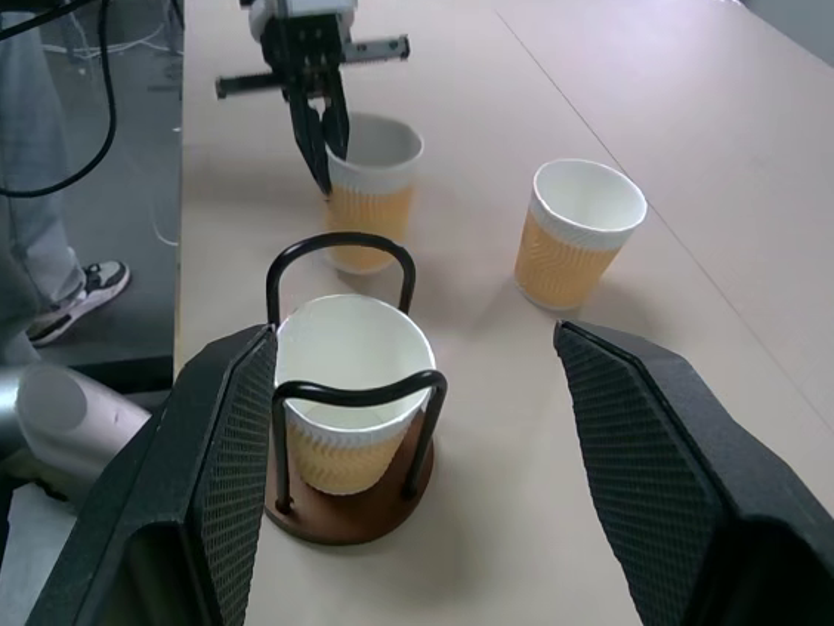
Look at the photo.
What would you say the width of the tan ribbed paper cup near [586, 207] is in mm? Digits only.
66
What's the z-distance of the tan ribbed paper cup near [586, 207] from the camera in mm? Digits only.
406
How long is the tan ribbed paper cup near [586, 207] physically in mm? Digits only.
100
